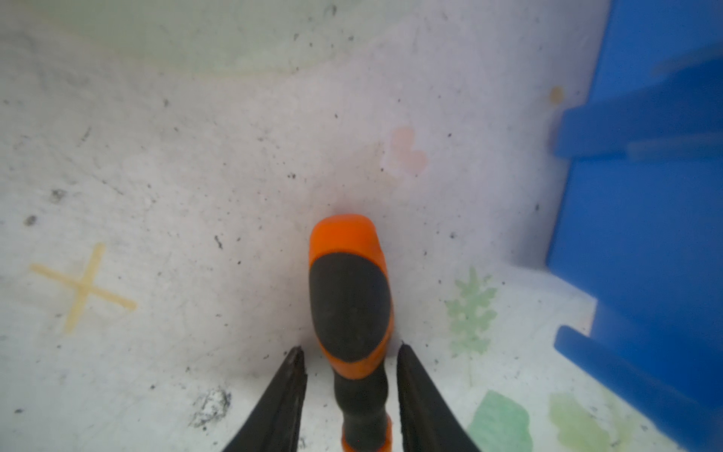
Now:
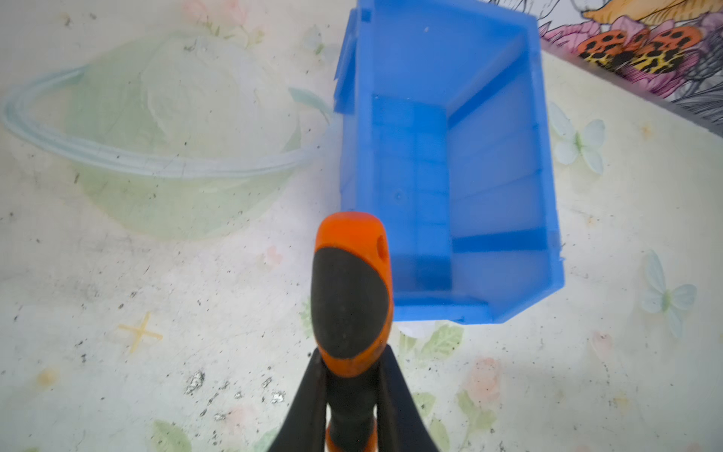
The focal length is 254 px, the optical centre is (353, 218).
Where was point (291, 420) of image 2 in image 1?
on the gripper
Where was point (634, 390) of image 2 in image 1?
out of view
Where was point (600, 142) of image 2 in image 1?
out of view
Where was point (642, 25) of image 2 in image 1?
out of view
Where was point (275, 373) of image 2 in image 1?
hidden
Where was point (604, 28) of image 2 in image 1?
out of view
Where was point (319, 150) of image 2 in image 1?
out of view
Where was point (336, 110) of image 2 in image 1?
out of view
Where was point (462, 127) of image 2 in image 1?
out of view
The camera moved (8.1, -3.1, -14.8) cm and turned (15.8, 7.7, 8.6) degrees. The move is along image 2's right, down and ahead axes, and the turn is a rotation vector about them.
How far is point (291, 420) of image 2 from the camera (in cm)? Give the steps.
Same point in image 1: it moves with the camera, so can't triangulate
Estimated depth ≈ 6.3 cm
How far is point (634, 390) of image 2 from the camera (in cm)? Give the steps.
Same point in image 1: out of view, so can't triangulate
Estimated depth ≈ 32.0 cm
